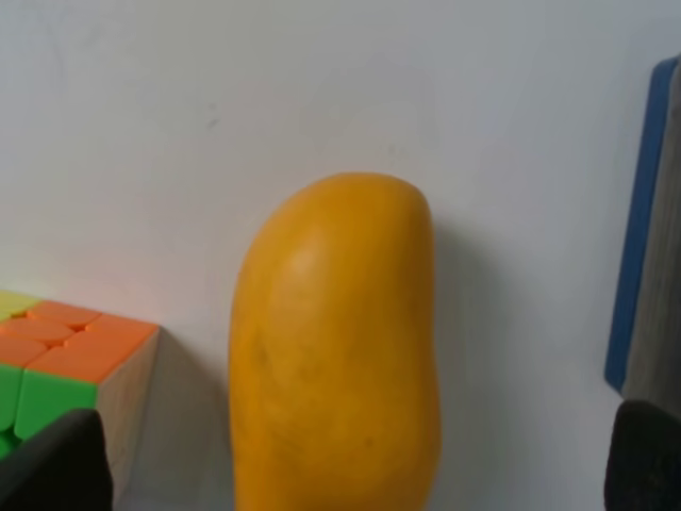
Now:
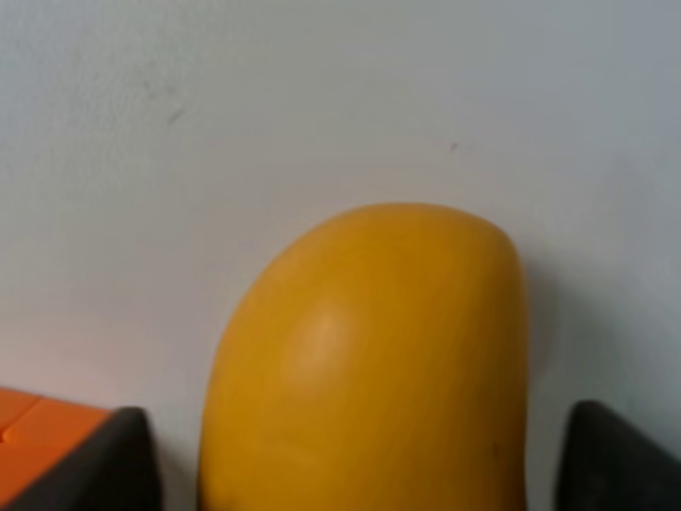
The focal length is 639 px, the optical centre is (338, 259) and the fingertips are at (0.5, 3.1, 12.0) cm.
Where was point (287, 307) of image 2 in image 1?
[290, 227]
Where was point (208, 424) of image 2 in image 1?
[237, 301]
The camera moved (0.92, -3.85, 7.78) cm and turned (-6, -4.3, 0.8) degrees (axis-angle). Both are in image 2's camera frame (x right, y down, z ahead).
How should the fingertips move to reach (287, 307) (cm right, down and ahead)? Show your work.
In image 1: (290, 227)
Lens distortion: small
Corrected for the turn = (290, 227) rotated by (6, 4.3, -0.8) degrees = (337, 160)
Parallax in y = 160 - 307 = -147 px
Pixels from centre = 160 - 259 = -99 px
Depth = (focal length · move down - pixels from centre · move ahead) / parallax = (639 · (-3.85) - (-99) · 7.78) / (-147) = (-2460.15 - (-770.22)) / (-147) = -1689.93 / (-147) = 11.5 cm
Right of the camera = (x - centre x) · depth / focal length = (287 - 338) · 11.5 / 639 = -0.9 cm
Down from the camera = (y - centre y) · depth / focal length = (307 - 259) · 11.5 / 639 = 0.9 cm
From the fingertips = (right, down, depth) - fingertips = (-0.9, 0.9, 11.5) - (0.5, 3.1, 12.0) = (-1.4, -2.2, -0.5) cm
Between the fingers? no
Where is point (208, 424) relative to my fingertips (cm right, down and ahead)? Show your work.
In image 1: (237, 301)
Lens distortion: small
Corrected for the turn = (237, 301) rotated by (6, 4.3, -0.8) degrees = (286, 235)
Parallax in y = 235 - 424 = -189 px
Pixels from centre = 235 - 259 = -24 px
Depth = (focal length · move down - pixels from centre · move ahead) / parallax = (639 · (-3.85) - (-24) · 7.78) / (-189) = (-2460.15 - (-186.72)) / (-189) = -2273.43 / (-189) = 12.0 cm
Right of the camera = (x - centre x) · depth / focal length = (208 - 338) · 12.0 / 639 = -2.4 cm
Down from the camera = (y - centre y) · depth / focal length = (424 - 259) · 12.0 / 639 = 3.1 cm
From the fingertips = (right, down, depth) - fingertips = (-2.4, 3.1, 12.0) - (0.5, 3.1, 12.0) = (-2.9, 0.0, 0.0) cm
Between the fingers? maybe
